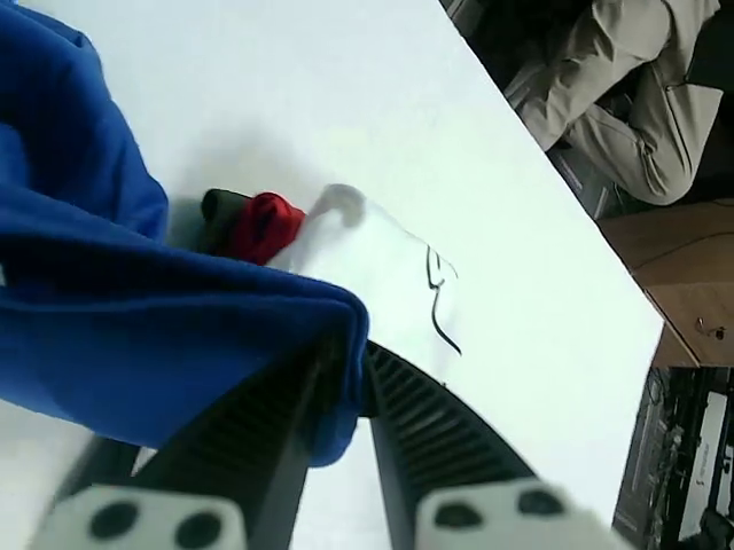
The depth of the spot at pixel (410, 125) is 0.333 m.
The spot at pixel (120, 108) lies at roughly 0.224 m from the camera.
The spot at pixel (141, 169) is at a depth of 0.219 m.
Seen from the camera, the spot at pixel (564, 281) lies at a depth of 0.432 m.
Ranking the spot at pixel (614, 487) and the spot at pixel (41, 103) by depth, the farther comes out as the spot at pixel (614, 487).
